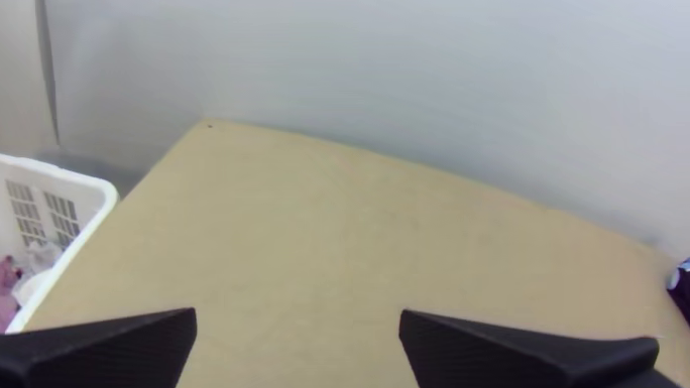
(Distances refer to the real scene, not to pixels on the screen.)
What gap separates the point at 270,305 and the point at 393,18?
16.30 inches

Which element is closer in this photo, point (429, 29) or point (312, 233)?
point (312, 233)

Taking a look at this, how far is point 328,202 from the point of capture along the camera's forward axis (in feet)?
1.413

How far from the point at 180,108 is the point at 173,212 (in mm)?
271

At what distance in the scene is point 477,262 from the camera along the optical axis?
400 millimetres

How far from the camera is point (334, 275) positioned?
13.32 inches

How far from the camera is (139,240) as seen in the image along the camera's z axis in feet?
1.038

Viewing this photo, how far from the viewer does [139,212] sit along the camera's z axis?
1.146ft

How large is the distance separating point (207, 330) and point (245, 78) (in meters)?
0.398

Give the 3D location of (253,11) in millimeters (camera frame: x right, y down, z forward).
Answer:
(-124, -274, 453)

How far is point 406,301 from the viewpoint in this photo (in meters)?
0.330

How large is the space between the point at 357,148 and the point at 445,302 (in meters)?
0.297

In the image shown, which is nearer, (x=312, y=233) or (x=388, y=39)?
(x=312, y=233)

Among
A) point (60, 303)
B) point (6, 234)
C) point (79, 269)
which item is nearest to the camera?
point (60, 303)

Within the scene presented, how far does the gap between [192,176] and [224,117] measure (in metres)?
0.176

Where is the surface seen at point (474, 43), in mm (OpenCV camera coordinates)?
(200, -228, 466)

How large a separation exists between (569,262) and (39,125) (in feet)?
3.558

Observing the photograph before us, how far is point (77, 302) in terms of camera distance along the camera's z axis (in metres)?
0.239

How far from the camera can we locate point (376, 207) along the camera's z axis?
1.456 ft

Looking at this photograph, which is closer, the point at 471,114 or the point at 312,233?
the point at 312,233

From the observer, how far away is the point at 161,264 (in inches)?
11.81

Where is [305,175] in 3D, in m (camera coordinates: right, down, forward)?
(-0.053, -0.025, 0.467)

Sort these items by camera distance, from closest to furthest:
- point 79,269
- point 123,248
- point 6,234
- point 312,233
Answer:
point 79,269 → point 123,248 → point 312,233 → point 6,234
